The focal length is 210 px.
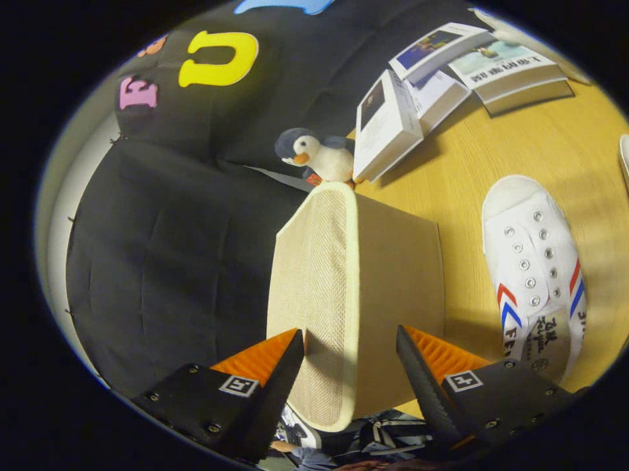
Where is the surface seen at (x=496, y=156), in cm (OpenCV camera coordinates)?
(21.9, -12.0, 17.9)

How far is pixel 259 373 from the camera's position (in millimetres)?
81

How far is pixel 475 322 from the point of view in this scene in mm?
168

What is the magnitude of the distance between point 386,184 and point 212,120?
2.708 feet

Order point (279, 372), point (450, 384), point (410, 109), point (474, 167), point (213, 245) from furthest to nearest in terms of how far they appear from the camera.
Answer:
point (213, 245)
point (410, 109)
point (474, 167)
point (279, 372)
point (450, 384)

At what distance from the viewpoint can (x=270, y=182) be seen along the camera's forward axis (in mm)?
1130

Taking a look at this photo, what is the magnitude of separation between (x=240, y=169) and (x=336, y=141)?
2.603 ft

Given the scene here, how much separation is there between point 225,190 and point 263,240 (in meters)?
0.357

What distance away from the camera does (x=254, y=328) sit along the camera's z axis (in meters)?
0.873

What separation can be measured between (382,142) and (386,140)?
0.49 inches

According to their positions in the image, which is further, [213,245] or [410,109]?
[213,245]

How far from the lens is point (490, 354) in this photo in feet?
0.436

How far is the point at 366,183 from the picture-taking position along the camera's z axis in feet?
1.571

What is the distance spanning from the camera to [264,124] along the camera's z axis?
761mm

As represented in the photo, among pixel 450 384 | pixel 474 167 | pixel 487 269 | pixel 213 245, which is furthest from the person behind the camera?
pixel 213 245

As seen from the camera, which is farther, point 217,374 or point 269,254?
point 269,254

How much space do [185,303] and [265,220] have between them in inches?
23.56

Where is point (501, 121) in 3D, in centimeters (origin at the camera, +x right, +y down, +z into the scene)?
(24.0, -18.7, 16.4)

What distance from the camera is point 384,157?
30.5cm

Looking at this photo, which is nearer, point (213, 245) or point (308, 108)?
point (308, 108)

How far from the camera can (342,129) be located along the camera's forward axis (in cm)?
72.6

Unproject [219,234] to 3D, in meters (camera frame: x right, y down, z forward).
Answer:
(-0.446, -0.009, 0.941)

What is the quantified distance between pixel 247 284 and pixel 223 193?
516 millimetres
